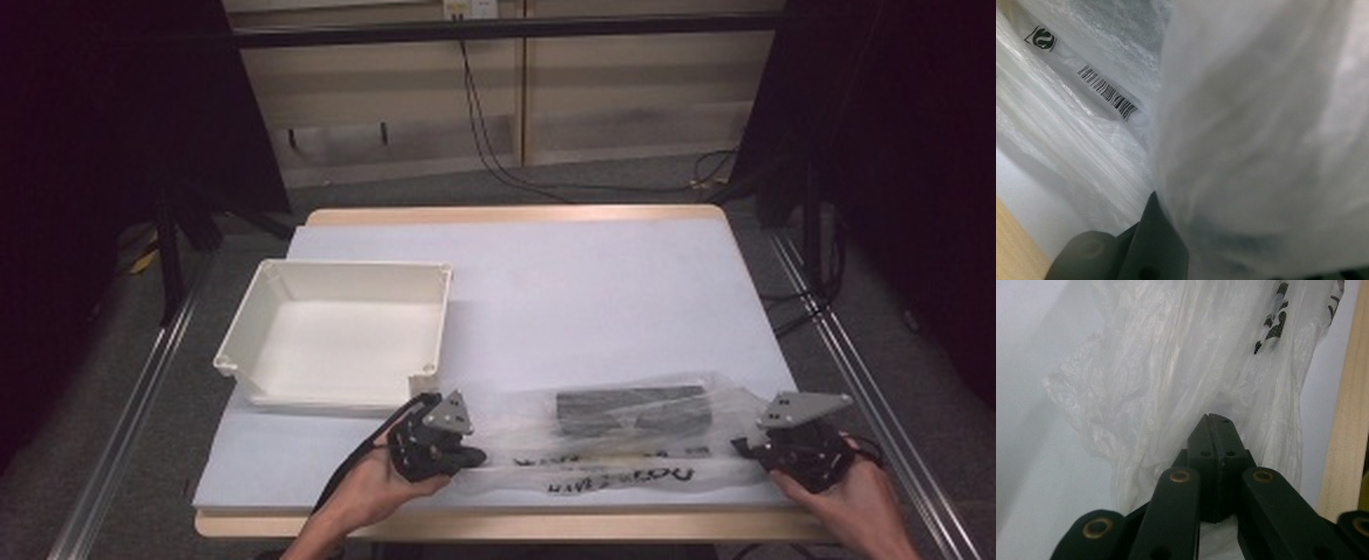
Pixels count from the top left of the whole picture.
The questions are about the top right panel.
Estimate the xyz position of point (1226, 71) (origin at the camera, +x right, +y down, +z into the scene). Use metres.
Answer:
(0.026, -0.041, 0.153)

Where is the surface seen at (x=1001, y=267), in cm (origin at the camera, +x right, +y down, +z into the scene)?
(-8.0, 5.6, 10.8)

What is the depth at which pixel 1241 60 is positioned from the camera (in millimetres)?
157

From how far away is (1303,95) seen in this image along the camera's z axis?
0.146 meters

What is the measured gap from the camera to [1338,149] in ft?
0.404

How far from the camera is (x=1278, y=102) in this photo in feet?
0.475

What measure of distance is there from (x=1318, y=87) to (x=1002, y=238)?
181 mm

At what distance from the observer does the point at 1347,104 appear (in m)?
0.142

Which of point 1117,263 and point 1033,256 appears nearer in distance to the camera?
point 1117,263

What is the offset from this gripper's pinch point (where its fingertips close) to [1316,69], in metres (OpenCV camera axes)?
(0.077, -0.049, 0.042)

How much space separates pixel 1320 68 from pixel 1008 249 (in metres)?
0.191

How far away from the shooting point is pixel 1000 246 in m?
0.110

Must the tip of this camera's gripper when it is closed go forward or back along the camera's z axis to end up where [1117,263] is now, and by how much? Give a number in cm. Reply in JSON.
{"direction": "back", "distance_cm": 5.9}

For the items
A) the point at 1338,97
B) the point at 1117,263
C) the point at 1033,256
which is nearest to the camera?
the point at 1117,263

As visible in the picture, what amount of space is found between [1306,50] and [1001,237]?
0.637 feet

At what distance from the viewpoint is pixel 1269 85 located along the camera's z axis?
0.496 ft

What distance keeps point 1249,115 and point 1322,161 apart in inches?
1.65

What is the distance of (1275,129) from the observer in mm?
133

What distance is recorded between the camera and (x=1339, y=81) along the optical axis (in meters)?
0.150

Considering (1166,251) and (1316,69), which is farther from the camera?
(1316,69)

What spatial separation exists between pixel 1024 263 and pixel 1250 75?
148 millimetres

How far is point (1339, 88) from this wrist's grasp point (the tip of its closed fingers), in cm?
9.9

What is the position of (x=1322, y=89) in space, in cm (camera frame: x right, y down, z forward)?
(8.0, -2.9, 14.8)

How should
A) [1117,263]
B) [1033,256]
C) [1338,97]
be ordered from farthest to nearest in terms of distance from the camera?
[1338,97]
[1033,256]
[1117,263]

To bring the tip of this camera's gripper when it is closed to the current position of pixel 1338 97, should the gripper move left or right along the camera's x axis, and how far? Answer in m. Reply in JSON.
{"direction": "right", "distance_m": 0.083}

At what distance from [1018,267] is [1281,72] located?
171 mm
